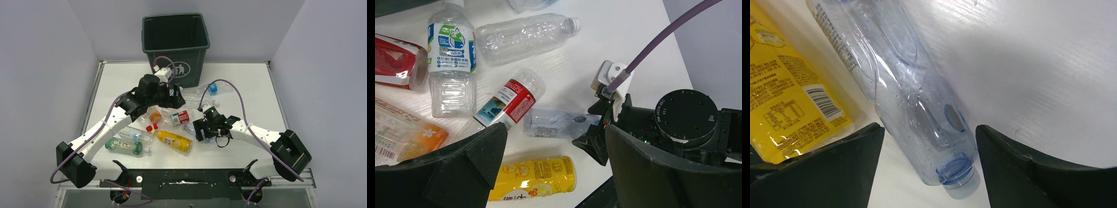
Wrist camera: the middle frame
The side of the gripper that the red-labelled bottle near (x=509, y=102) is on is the left.
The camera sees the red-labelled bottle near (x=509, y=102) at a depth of 309mm.
